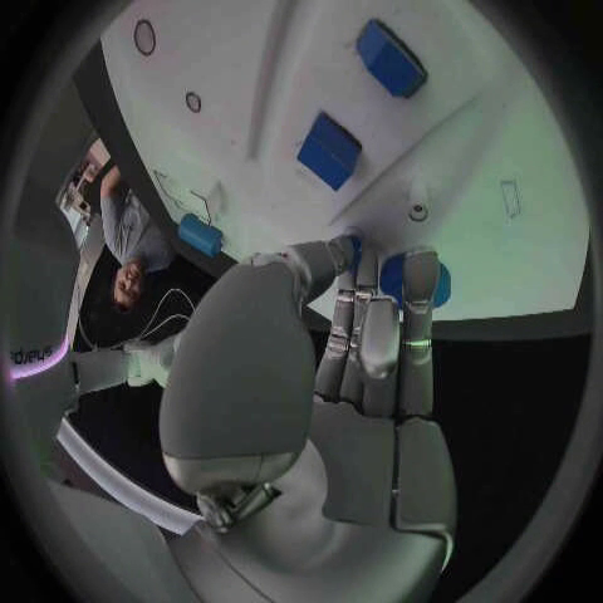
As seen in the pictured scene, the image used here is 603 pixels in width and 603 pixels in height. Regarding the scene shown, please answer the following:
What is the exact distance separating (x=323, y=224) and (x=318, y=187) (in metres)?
0.031

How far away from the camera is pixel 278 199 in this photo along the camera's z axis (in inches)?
4.69

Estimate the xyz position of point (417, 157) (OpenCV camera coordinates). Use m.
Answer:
(0.052, -0.054, 0.057)

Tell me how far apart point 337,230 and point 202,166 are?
123mm

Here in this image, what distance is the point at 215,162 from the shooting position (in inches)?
4.21

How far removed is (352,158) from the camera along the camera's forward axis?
0.193 ft

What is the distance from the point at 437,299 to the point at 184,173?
23.0 centimetres

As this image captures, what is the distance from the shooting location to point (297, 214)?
0.124 meters

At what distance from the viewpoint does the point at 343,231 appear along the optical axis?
126mm

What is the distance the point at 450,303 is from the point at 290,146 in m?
0.170

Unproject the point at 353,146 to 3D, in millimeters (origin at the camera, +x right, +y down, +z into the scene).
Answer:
(21, -54, 60)

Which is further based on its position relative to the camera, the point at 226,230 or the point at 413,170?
the point at 226,230

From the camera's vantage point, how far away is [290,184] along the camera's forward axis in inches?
3.94

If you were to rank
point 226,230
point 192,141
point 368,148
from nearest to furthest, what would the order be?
point 368,148
point 192,141
point 226,230

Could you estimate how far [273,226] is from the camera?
0.504ft

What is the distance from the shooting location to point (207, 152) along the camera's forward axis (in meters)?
0.098

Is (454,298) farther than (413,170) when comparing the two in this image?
Yes

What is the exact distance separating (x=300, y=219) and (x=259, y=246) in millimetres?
89

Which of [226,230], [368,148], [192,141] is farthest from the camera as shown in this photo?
[226,230]

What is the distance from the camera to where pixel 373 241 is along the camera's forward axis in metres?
0.121

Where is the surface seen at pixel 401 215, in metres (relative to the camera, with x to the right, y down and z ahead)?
(0.060, -0.043, 0.090)

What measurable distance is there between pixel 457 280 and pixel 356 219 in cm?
9.2
